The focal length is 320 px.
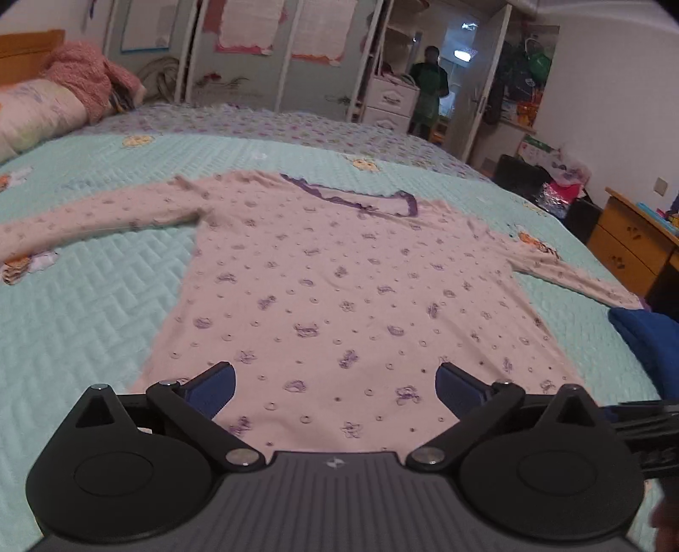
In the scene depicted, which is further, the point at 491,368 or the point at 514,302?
the point at 514,302

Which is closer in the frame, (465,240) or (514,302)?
(514,302)

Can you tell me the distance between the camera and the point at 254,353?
0.664 ft

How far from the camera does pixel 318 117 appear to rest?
129.4 centimetres

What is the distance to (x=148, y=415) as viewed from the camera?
80mm

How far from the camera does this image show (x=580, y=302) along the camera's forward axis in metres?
0.399

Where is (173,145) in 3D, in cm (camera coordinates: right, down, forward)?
(-35.9, -32.1, 59.0)

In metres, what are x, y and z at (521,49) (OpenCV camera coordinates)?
(1.604, -2.047, 1.733)

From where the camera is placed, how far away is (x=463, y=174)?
97.4 centimetres

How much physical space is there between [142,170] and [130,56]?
6.919ft

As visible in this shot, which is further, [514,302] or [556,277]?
[556,277]

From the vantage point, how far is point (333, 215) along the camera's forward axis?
0.412 metres

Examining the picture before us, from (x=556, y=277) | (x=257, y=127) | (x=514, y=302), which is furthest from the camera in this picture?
(x=257, y=127)

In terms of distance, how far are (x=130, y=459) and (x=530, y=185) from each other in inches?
79.34

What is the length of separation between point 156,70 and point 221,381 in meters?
2.480

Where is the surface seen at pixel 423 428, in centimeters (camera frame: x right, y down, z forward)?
(5.6, 8.8, 17.9)

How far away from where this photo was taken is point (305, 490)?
0.164 feet

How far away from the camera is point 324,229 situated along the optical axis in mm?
375

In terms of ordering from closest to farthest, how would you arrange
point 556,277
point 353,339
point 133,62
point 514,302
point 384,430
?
point 384,430 < point 353,339 < point 514,302 < point 556,277 < point 133,62

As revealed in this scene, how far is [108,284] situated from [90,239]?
98 mm

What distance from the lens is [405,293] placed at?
0.292 meters

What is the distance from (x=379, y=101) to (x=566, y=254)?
197.0cm

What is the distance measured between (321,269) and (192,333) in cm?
13.9
